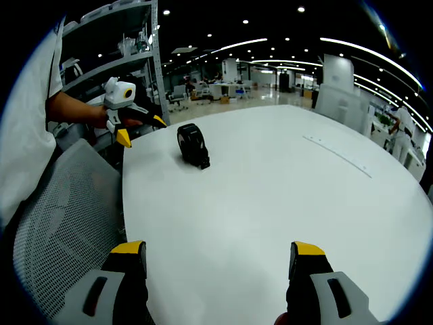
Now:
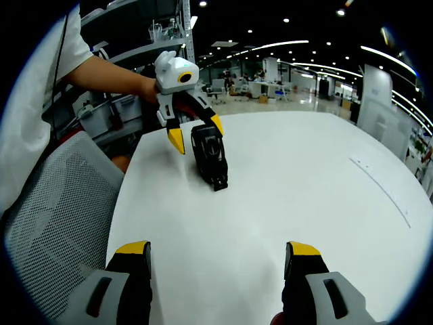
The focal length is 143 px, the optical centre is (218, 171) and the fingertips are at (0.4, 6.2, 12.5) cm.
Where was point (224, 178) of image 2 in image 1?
[206, 159]
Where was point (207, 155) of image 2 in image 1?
[193, 145]
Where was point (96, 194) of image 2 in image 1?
[100, 194]
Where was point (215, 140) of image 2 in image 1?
[198, 133]
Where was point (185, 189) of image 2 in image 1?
[175, 179]
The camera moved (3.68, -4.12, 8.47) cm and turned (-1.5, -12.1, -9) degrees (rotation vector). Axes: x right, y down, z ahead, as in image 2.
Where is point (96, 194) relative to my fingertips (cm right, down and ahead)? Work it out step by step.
Match in image 1: (100, 194)
Lens distortion: too large to triangulate
Depth by eye ≈ 20.7 cm
Right of the camera ≈ -24.6 cm
Down from the camera ≈ 4.6 cm
From the fingertips = (right, down, depth) - fingertips = (-24.6, 4.6, 20.7) - (0.4, 6.2, 12.5) = (-25.0, -1.6, 8.2) cm
Would closing now pinch that exact spot? no
